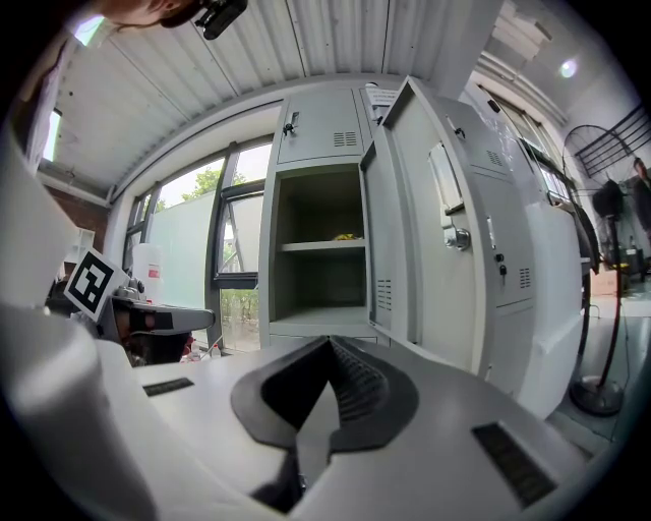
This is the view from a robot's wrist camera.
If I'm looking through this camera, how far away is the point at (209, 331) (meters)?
1.051
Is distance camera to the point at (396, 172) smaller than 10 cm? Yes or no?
No
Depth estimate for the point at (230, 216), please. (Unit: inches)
51.0
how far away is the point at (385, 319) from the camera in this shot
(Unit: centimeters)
28.6
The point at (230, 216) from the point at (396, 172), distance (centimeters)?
152.9
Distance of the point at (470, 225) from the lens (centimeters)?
11.0
